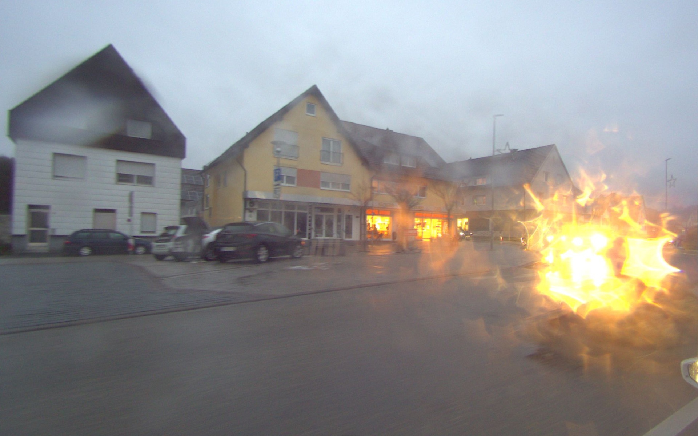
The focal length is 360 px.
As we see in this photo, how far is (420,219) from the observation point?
3642 centimetres

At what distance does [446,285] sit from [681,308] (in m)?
4.29

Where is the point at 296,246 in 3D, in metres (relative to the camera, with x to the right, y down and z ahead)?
(-2.25, 1.04, 14.65)

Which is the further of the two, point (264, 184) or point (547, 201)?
point (547, 201)

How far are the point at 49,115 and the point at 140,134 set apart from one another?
4682 millimetres

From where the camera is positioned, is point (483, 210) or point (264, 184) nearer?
point (264, 184)

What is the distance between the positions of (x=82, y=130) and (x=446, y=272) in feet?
76.8

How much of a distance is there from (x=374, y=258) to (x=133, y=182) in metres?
18.8

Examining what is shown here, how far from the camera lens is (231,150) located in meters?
25.8

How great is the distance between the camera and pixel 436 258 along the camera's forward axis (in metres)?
13.7

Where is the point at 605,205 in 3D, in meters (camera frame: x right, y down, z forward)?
(46.06, -2.70, 64.93)

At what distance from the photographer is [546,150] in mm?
47711

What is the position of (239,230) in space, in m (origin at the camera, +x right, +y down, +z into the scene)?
(-3.72, 0.31, 11.83)

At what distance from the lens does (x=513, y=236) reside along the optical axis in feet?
149

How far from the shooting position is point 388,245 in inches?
1168

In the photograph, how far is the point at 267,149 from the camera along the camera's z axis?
2746cm

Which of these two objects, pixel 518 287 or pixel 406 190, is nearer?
pixel 518 287

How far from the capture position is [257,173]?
2697 cm

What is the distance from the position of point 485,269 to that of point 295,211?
64.4 ft

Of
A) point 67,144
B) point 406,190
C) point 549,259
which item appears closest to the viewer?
point 549,259

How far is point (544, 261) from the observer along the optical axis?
564 inches

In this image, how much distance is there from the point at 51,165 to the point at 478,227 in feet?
150

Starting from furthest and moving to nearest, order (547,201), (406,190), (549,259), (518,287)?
(547,201)
(406,190)
(549,259)
(518,287)
